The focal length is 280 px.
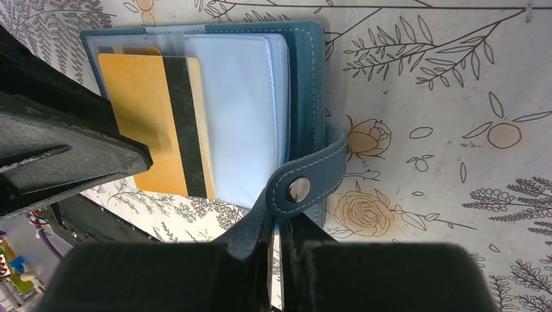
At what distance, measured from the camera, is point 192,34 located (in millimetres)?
126

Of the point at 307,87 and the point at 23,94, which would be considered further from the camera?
the point at 23,94

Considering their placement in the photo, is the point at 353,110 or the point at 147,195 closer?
the point at 353,110

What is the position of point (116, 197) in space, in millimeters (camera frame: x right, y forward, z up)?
(-153, 264, -36)

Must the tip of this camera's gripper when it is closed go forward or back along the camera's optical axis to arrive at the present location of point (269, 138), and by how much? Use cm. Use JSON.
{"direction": "back", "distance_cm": 2.1}

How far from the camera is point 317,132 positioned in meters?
0.12

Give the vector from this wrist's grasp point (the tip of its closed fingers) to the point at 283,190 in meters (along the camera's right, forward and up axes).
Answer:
(0.002, -0.056, 0.008)

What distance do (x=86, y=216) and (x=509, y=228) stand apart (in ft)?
1.25

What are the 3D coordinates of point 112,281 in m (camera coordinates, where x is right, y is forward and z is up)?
(-0.019, 0.031, -0.014)

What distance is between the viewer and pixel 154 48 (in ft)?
0.46

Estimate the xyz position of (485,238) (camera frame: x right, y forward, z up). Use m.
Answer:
(0.084, 0.113, -0.032)

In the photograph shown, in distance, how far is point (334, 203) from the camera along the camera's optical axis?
0.468 ft

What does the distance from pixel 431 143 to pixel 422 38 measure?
0.04 m

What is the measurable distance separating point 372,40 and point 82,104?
0.15 m

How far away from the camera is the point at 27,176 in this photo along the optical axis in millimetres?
138

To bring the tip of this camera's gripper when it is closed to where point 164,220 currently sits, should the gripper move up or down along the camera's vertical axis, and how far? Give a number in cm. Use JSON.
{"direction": "down", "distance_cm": 3.4}

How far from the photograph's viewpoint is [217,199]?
0.17 m

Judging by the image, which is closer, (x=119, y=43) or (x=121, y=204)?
(x=119, y=43)

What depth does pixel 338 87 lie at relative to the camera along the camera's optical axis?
0.381ft

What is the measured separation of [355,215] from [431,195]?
37mm

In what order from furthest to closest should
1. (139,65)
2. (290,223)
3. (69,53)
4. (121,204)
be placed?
(121,204) → (69,53) → (139,65) → (290,223)

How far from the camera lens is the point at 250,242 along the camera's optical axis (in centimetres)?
7.7

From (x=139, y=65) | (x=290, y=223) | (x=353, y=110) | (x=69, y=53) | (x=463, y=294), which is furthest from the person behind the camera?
(x=69, y=53)

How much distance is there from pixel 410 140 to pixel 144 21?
14.9 cm

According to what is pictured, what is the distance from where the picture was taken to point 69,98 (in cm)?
15.1

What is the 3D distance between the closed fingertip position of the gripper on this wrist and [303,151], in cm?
3.5

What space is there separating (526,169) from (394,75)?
0.06 metres
